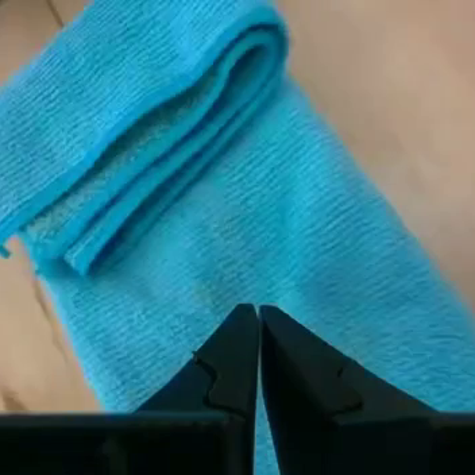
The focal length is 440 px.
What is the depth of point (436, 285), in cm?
11.6
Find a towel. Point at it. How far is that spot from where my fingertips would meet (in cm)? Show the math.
Where the fingertips would meet: pixel (257, 322), depth ≈ 11.0 cm
Towel: pixel (151, 157), depth ≈ 12.7 cm
Forward = object depth − fingertip depth = 12.7 − 11.0 = 1.7 cm
Right of the fingertips ≈ -2.9 cm
Down from the fingertips ≈ -4.5 cm
Straight-line distance = √(forward² + right² + down²) = √(1.7² + (-2.9)² + (-4.5)²) = 5.6 cm
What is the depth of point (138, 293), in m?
0.138
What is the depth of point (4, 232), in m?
0.129
